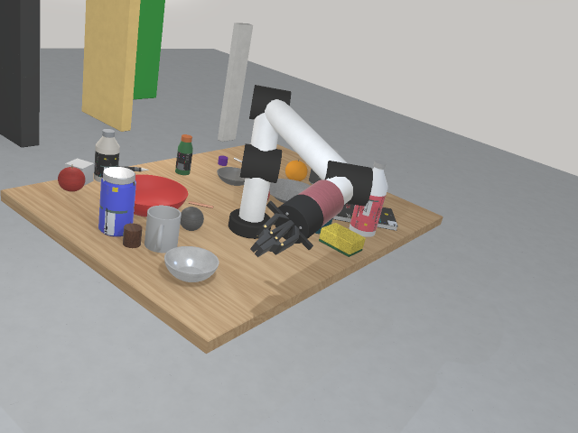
Which is nearer to us in this shot, the point at (201, 190) or the cylinder at (132, 235)? Reply in plain English.
Answer: The nearer one is the cylinder at (132, 235).
So how far is the sponge at (341, 239) from the mug at (162, 229) (m)? Reply in plain English.
Answer: It's about 0.43 metres.
Let me know the depth of the point at (132, 233). Measure in m. Reply in plain English.
Answer: It's about 1.20 metres away.
Say which is more distant from the camera: the bottle at (371, 212) or the point at (121, 172). Reply in plain English.
Answer: My answer is the bottle at (371, 212).
I'd like the distance from the camera to the sponge at (341, 239). Measure in m. Reply in plain English.
Answer: It's about 1.36 metres away.
